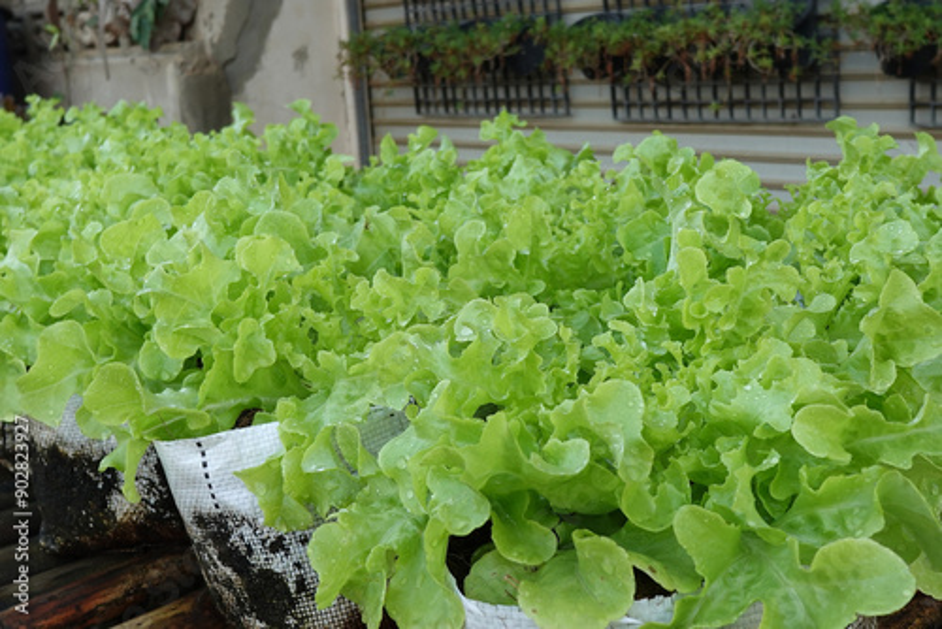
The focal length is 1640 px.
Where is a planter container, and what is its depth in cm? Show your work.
Location: (140, 81)
Endpoints: (29, 70), (228, 91)
Apparent size = sqrt((228 - 29)^2 + (91 - 70)^2) = 200 px
Actual size ≈ 49.2 cm
Depth = focal length * actual size / apparent size = 1640 * 49.2 / 200 = 403.4 cm
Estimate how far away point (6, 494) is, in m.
2.082
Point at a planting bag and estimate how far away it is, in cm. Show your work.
Location: (95, 494)
Endpoints: (29, 437), (183, 541)
Apparent size = sqrt((183 - 29)^2 + (541 - 437)^2) = 186 px
Actual size ≈ 21.8 cm
Depth = focal length * actual size / apparent size = 1640 * 21.8 / 186 = 192.2 cm
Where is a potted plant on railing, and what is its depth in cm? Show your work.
Location: (383, 53)
Endpoints: (340, 57), (421, 51)
Apparent size = sqrt((421 - 340)^2 + (57 - 51)^2) = 81 px
Actual size ≈ 17.5 cm
Depth = focal length * actual size / apparent size = 1640 * 17.5 / 81 = 354.3 cm
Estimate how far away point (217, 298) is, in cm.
175.3
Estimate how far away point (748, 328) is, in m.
1.681
